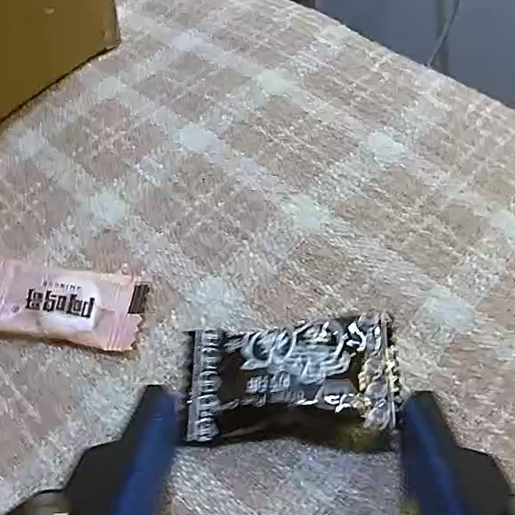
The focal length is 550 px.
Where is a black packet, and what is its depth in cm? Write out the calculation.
Location: (324, 382)
Edge pixels: (190, 375), (399, 382)
Size in pixels = √((399 - 190)² + (382 - 375)²) = 209 px
Actual size ≈ 4.9 cm
Depth = focal length × actual size / size in pixels = 550 × 4.9 / 209 = 12.9 cm
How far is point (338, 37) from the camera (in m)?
0.211
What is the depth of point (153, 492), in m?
0.095
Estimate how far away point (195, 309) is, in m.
0.140
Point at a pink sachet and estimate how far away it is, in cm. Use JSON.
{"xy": [91, 309], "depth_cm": 13.5}
